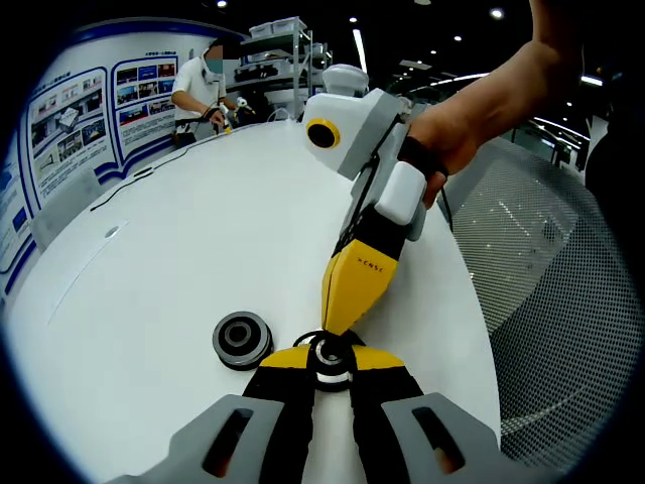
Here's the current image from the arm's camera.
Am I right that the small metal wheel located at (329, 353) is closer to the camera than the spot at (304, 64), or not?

yes

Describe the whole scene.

A gripper reaches over a white table, while a person's hand holds another gripper with yellow tips beside it. Round, dark wheel-like parts are on the table. In the background, another person stands near shelves and a wall of display panels.

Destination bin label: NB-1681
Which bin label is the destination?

Bin NB-1681

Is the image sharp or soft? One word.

Soft

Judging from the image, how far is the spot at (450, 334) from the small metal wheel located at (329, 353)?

100 millimetres

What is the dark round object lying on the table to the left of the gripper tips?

It is a dark, ringed metal part that looks like a small wheel or bearing.

